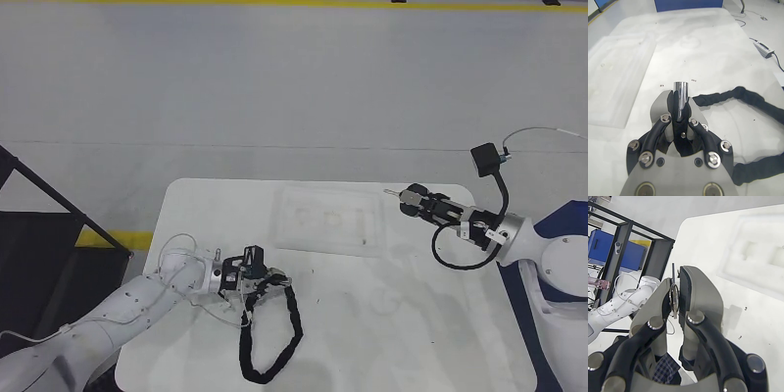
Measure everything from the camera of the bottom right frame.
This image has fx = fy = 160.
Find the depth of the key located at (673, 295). 11.3 cm or so.
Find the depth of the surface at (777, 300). 41.1 cm or so.
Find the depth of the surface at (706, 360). 7.9 cm or so.
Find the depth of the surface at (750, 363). 7.4 cm or so.
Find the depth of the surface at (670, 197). 212.2 cm or so.
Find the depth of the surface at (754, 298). 45.6 cm or so.
